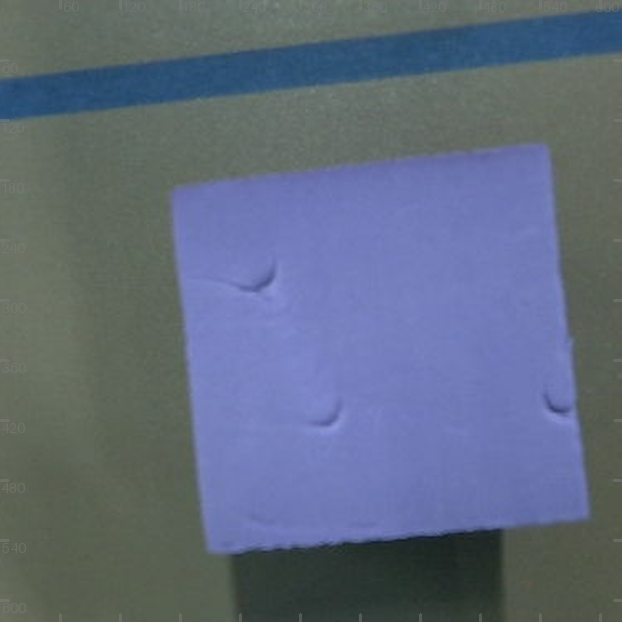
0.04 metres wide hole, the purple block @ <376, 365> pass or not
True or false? False
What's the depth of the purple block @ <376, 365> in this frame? 0.120 metres
